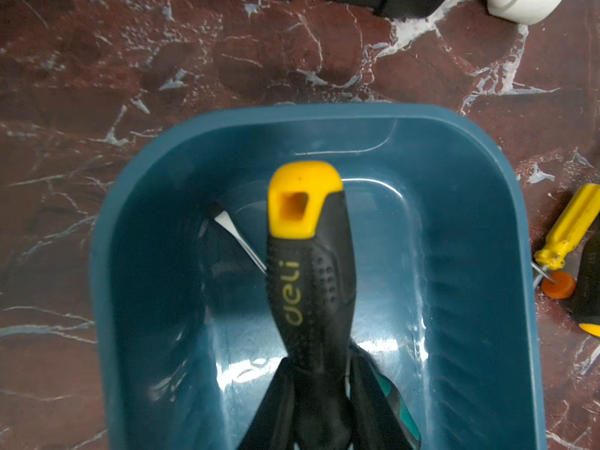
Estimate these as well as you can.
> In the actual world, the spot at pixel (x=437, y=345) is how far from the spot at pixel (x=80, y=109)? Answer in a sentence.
The vector from the spot at pixel (x=437, y=345) to the spot at pixel (x=80, y=109) has a length of 0.239 metres.
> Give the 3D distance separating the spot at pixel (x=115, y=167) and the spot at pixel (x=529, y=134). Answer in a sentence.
The 3D distance between the spot at pixel (x=115, y=167) and the spot at pixel (x=529, y=134) comes to 0.276 metres.
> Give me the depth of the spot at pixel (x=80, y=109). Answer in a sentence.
The spot at pixel (x=80, y=109) appears at a camera distance of 0.142 metres.
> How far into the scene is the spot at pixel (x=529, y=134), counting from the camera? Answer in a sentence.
The estimated depth of the spot at pixel (x=529, y=134) from the camera is 0.175 metres.
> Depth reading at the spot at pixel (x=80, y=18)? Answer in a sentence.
The image puts the spot at pixel (x=80, y=18) at a depth of 0.141 metres.
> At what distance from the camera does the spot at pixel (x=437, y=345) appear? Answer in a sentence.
Measured from the camera, the spot at pixel (x=437, y=345) is 0.154 metres away.
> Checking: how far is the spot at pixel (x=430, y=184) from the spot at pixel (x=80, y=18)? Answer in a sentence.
The distance from the spot at pixel (x=430, y=184) to the spot at pixel (x=80, y=18) is 0.205 metres.
